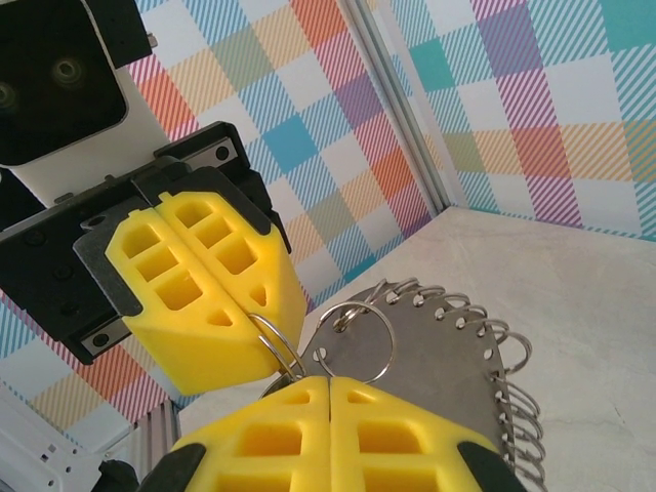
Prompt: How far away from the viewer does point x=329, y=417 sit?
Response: 7 cm

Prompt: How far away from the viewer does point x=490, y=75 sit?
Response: 63 cm

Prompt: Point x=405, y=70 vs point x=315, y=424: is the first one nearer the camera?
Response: nope

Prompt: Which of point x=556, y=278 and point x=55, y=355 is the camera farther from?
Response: point x=55, y=355

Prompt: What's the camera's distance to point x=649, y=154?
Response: 50 cm

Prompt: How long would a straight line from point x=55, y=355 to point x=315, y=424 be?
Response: 80 cm

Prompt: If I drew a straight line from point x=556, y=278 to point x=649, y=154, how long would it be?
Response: 19 cm

